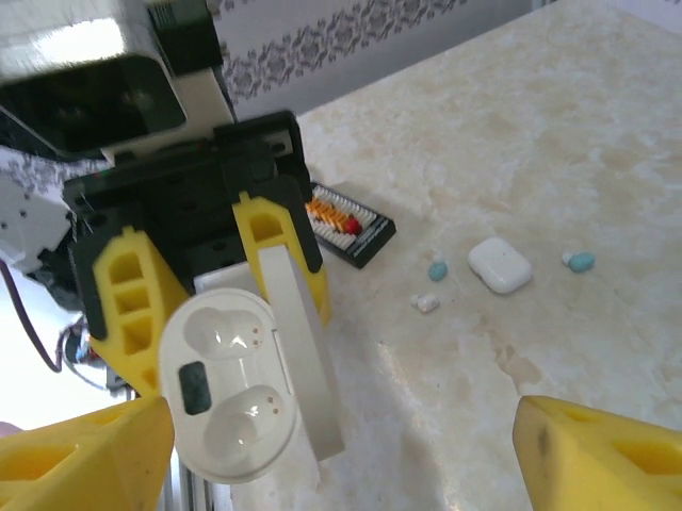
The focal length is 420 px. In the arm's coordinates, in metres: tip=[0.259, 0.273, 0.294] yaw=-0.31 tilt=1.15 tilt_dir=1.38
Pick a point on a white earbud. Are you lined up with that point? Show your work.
White earbud: pixel (426, 303)
Spot straight below the gripper: (345, 420)
Offset right in the image ≈ 0.015 m
Offset up in the image ≈ 0.195 m
Image right, in the arm's axes = (cos(yaw), sin(yaw)) = (cos(-0.31), sin(-0.31)) = (0.952, -0.305)
Image up, in the arm's axes = (-sin(yaw), cos(yaw)) = (0.305, 0.952)
Move = offset right × image right + offset up × image up = 0.015 × (0.952, -0.305) + 0.195 × (0.305, 0.952) = (0.074, 0.181) m
Target = tip + move = (0.259, 0.273) + (0.074, 0.181) = (0.333, 0.454) m
Length of the move = √(0.074² + 0.181²) = 0.196 m
Lined up (within 0.02 m)? 0.196 ≥ 0.02, so no
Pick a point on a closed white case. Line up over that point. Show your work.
Closed white case: pixel (500, 265)
Spot straight below the gripper: (345, 420)
Offset right in the image ≈ 0.090 m
Offset up in the image ≈ 0.219 m
Image right, in the arm's axes = (cos(yaw), sin(yaw)) = (cos(-0.31), sin(-0.31)) = (0.952, -0.305)
Image up, in the arm's axes = (-sin(yaw), cos(yaw)) = (0.305, 0.952)
Move = offset right × image right + offset up × image up = 0.090 × (0.952, -0.305) + 0.219 × (0.305, 0.952) = (0.152, 0.181) m
Target = tip + move = (0.259, 0.273) + (0.152, 0.181) = (0.411, 0.454) m
Length of the move = √(0.152² + 0.181²) = 0.236 m
Lined up to begin with (within 0.02 m)? 0.236 ≥ 0.02, so no
